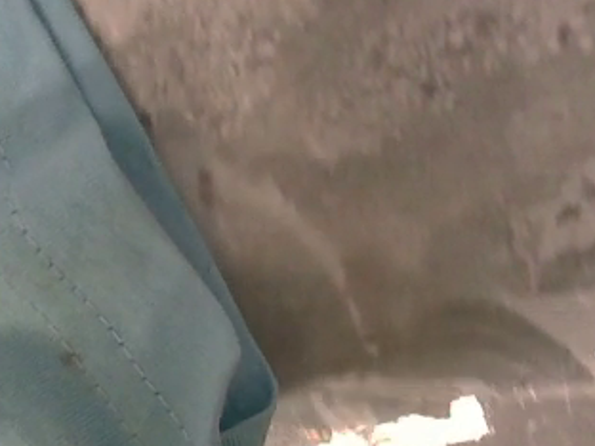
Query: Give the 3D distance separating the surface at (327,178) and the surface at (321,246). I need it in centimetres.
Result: 1.0 cm.
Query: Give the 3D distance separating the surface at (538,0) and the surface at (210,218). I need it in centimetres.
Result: 5.1 cm.
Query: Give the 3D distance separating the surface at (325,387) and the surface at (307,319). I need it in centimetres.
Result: 1.1 cm.
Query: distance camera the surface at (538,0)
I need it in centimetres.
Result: 9.7 cm.
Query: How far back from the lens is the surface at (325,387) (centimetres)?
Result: 11.3 cm.
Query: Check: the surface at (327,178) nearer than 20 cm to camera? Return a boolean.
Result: True
